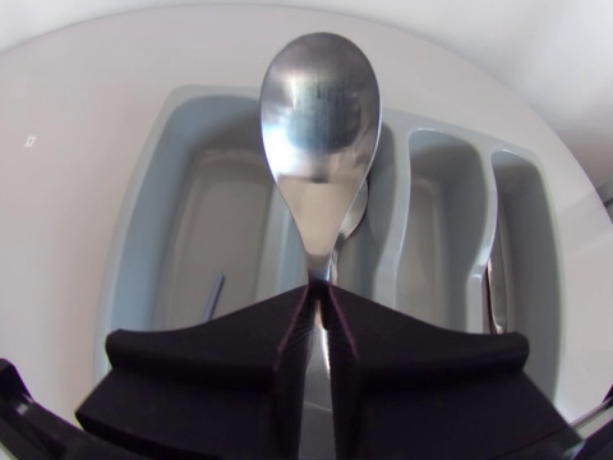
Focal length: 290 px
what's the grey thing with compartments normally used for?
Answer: sorting and storing cutlery
Looking at this photo, what's the depth of the grey cutlery organizer at (212, 217)? (in millimeters) Answer in a sentence.
Answer: The grey cutlery organizer at (212, 217) has a depth from the camera of 195 millimetres.
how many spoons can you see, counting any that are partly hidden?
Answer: two spoons
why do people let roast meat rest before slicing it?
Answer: resting helps the meat hold on to its juices when it's cut.
Say the depth of the spoon at (321, 109). (in millimeters) Answer in a sentence.
Answer: By my estimate, the spoon at (321, 109) is 79 millimetres from the camera.
How much distance separates the camera from the spot at (548, 67)? (in millimeters) Answer in a sentence.
Answer: Relative to the camera, the spot at (548, 67) sits at a depth of 299 millimetres.
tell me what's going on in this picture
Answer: a black gripper is holding a shiny metal spoon above a grey cutlery tray on a white table.
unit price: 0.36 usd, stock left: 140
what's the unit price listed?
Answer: the unit price is 0.36 usd.
